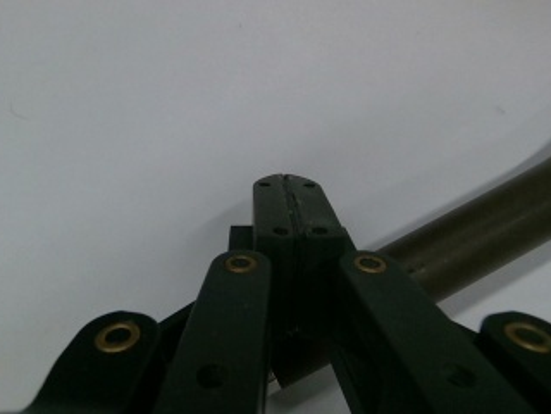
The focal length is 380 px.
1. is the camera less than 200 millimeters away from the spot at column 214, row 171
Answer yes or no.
yes
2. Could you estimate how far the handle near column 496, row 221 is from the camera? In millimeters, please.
About 91 millimeters from the camera.
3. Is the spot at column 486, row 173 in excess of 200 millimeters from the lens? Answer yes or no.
no
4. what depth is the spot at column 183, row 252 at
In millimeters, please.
I'd estimate 118 millimeters.
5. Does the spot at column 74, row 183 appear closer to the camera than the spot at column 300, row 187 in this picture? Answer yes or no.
no
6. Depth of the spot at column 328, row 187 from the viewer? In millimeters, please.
122 millimeters.
